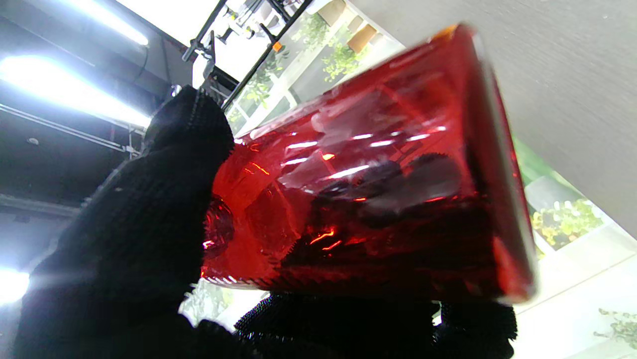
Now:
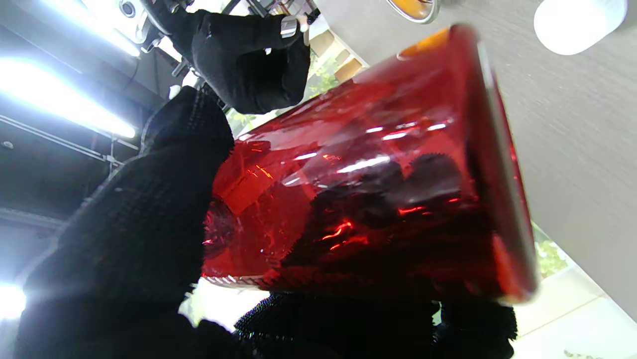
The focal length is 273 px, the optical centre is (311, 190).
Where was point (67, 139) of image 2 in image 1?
[87, 132]
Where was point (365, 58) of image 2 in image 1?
[379, 23]
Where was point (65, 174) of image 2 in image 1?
[88, 166]
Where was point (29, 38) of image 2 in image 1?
[41, 34]
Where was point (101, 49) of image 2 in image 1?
[111, 40]
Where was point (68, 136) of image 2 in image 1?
[87, 129]
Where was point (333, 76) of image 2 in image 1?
[346, 45]
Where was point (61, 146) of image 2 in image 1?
[82, 139]
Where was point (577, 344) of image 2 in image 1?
[614, 303]
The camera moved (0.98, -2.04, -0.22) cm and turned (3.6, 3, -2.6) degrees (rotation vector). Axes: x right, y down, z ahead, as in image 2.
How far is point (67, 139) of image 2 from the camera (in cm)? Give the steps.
Same point in image 1: (87, 132)
Lens distortion: small
With the camera's turn undone = (87, 132) rotated by (-3.6, -3, 2.6) degrees = (68, 137)
Disparity in y = 137 − 139 = -2 px, too small to triangulate
Depth by eye ≈ 250.4 cm
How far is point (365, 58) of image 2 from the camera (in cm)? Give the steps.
Same point in image 1: (379, 23)
Lens distortion: small
With the camera's turn undone = (379, 23) rotated by (-3.6, -3, 2.6) degrees = (369, 50)
Disparity in y = 50 − 58 = -8 px, too small to triangulate
Depth by eye ≈ 68.9 cm
